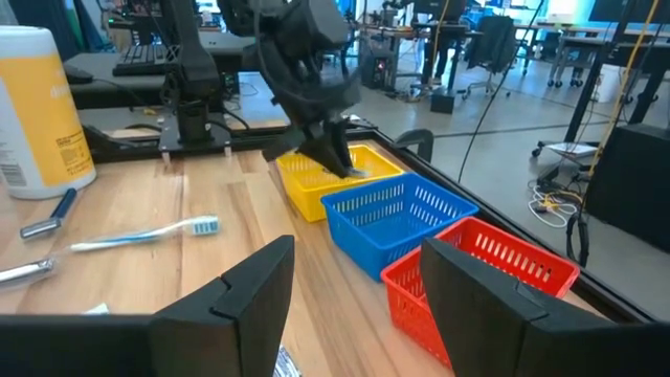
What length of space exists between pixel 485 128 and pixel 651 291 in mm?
2447

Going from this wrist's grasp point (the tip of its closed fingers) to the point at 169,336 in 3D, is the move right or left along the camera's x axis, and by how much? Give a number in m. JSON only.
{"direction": "left", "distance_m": 0.030}

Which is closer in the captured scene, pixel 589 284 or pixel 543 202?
pixel 589 284

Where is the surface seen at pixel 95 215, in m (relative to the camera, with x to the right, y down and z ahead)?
(-0.311, 0.031, 0.444)

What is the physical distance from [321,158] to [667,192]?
212.4cm

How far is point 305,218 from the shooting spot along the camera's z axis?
45.8 centimetres

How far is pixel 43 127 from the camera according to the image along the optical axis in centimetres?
44.0

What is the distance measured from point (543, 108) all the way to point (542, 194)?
9.252 ft

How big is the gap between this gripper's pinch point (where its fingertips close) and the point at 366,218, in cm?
34.3

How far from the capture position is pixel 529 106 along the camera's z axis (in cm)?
456.2

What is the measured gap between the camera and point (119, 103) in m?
0.84

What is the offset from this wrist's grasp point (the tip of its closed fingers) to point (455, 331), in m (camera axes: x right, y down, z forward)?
(0.020, 0.016, -0.026)

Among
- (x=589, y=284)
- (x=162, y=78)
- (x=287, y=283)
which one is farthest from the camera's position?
(x=162, y=78)

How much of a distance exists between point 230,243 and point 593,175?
233.5cm

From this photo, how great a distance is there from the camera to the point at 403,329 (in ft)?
0.98

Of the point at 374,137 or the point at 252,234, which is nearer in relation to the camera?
the point at 252,234

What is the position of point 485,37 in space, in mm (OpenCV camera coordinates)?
(1911, -1928, 4227)

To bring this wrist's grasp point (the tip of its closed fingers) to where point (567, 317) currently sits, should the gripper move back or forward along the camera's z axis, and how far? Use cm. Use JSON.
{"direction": "back", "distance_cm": 5.1}

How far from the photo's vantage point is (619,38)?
2.06 metres

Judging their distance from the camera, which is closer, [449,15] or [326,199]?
[326,199]

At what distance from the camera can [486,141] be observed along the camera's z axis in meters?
3.28

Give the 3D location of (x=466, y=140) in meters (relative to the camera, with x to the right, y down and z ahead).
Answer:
(1.280, -0.482, 3.246)

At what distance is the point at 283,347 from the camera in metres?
0.28

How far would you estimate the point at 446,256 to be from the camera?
0.09m

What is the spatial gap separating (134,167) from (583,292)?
2.145 ft

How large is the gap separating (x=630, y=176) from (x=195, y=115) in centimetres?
225.4

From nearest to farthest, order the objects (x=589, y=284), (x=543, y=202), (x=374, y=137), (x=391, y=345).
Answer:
1. (x=391, y=345)
2. (x=589, y=284)
3. (x=374, y=137)
4. (x=543, y=202)
